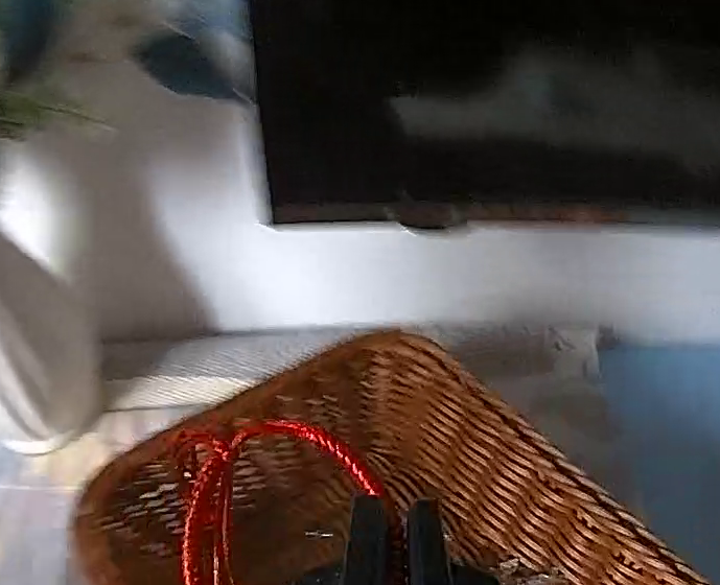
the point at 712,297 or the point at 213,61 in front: point at 213,61
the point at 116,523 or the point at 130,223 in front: point at 116,523
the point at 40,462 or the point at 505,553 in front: point at 505,553
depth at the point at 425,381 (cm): 31.0
